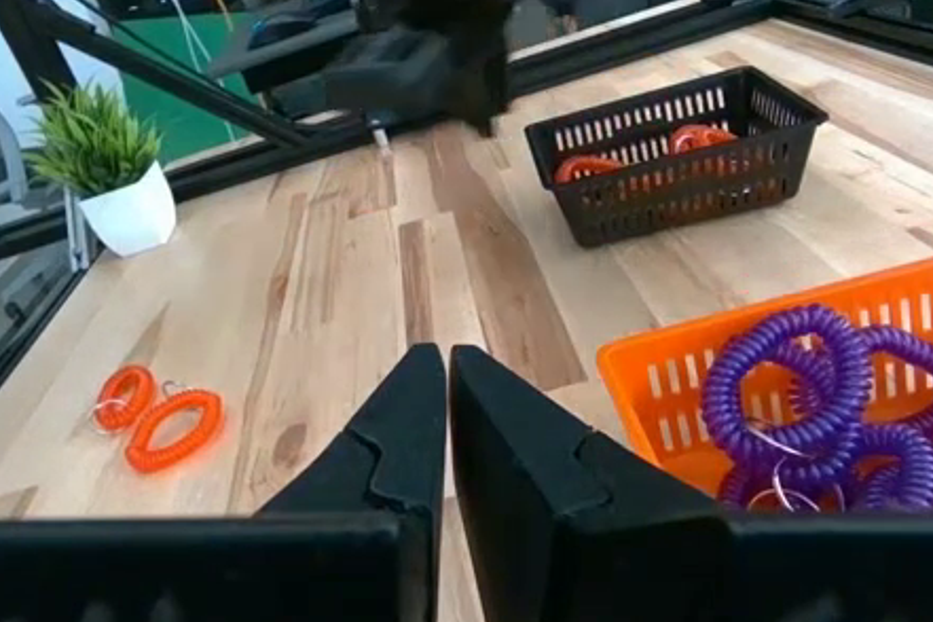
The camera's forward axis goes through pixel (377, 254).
**Where is the orange-red coiled keychain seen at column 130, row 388 located with respect to the camera? Answer as x, y, z in cm, with axes x right, y down, z forward.**
(-17.2, 9.0, 45.4)

